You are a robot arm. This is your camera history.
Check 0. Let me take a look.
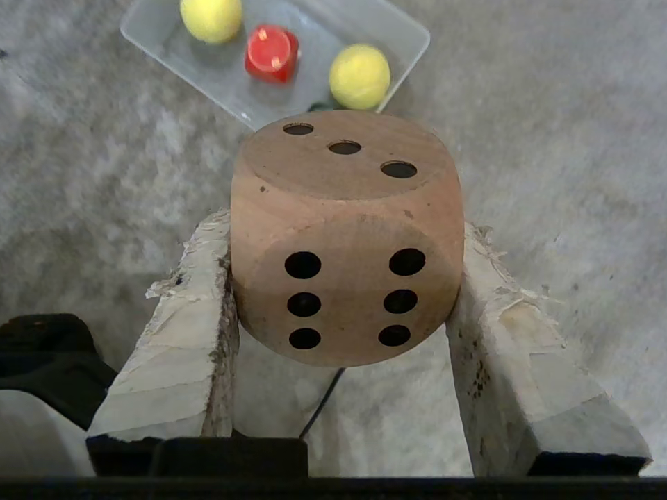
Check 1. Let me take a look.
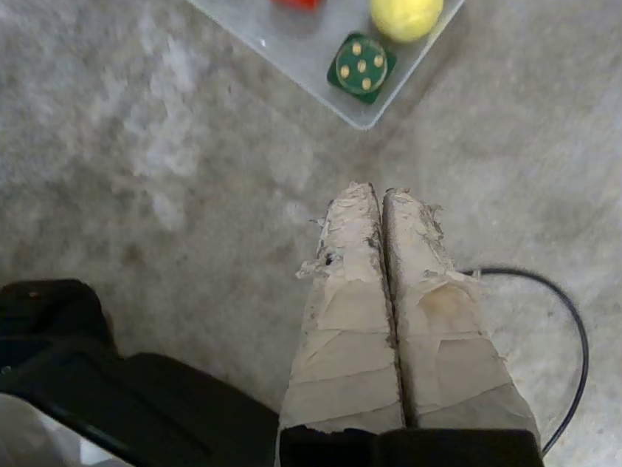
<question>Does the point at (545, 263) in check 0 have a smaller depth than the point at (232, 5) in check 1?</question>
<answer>no</answer>
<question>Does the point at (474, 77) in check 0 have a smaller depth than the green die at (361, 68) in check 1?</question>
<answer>no</answer>
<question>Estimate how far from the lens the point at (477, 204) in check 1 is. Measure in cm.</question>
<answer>47.7</answer>
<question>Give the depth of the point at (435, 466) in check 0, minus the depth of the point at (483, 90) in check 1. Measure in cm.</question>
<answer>11.4</answer>
